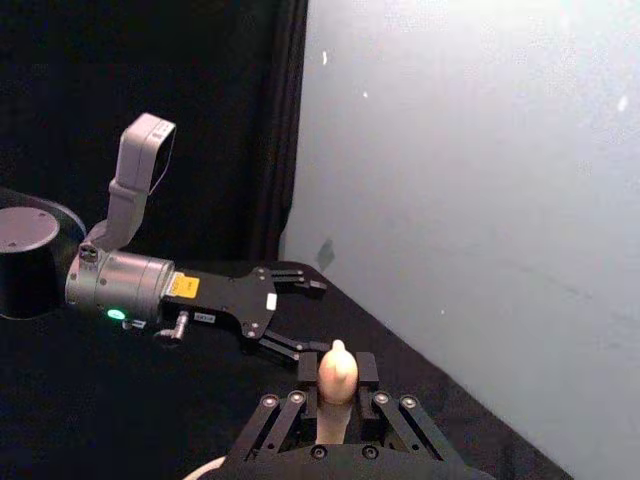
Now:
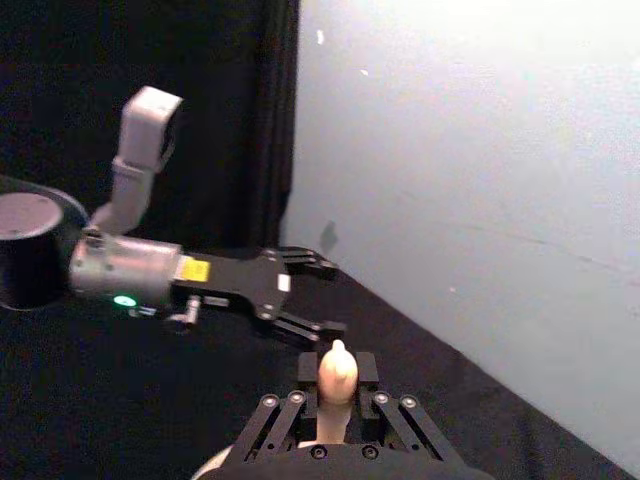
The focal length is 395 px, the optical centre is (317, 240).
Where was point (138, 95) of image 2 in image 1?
[135, 122]
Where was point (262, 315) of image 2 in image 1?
[248, 333]
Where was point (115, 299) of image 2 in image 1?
[107, 312]
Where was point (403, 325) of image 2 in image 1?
[394, 345]
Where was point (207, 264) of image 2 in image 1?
[197, 281]
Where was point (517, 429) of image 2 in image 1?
[499, 456]
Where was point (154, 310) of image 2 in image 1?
[145, 323]
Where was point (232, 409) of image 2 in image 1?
[217, 424]
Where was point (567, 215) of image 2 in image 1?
[554, 245]
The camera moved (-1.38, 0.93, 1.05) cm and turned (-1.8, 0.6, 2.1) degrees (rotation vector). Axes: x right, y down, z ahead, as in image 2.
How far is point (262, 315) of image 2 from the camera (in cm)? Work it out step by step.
Match in image 1: (248, 333)
Lens distortion: small
With the camera's turn undone = (248, 333) rotated by (1.8, -0.6, -2.1) degrees = (247, 323)
Shift in x = 247 - 262 = -15 px
Pixels from centre = 247 - 317 = -70 px
Depth = (focal length × move right - pixels from centre × move ahead) / shift = (395 × (-1.38) - (-70) × 1.05) / (-15) = (-545.1 - (-73.5)) / (-15) = -471.6 / (-15) = 31.4 cm
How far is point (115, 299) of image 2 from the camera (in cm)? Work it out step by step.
Match in image 1: (107, 312)
Lens distortion: small
With the camera's turn undone = (107, 312) rotated by (1.8, -0.6, -2.1) degrees = (105, 307)
Shift in x = 105 - 115 = -10 px
Pixels from centre = 105 - 317 = -212 px
Depth = (focal length × move right - pixels from centre × move ahead) / shift = (395 × (-1.38) - (-212) × 1.05) / (-10) = (-545.1 - (-222.6)) / (-10) = -322.5 / (-10) = 32.2 cm
